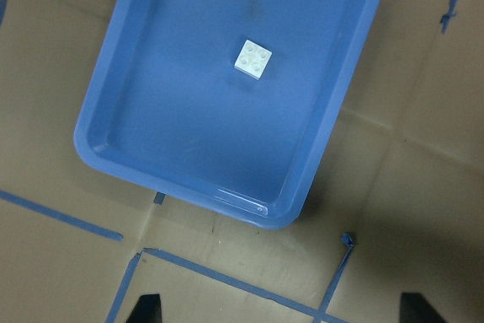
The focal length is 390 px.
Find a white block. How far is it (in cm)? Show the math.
Location: (252, 59)
Edge pixels: (245, 73), (259, 45)
Size in pixels = √((259 − 245)² + (73 − 45)²) = 31 px
True size ≈ 3.4 cm
Depth = focal length × true size / size in pixels = 390 × 3.4 / 31 = 42.8 cm
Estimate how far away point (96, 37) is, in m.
0.433
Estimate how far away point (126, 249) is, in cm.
46.0
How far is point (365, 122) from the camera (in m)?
0.464
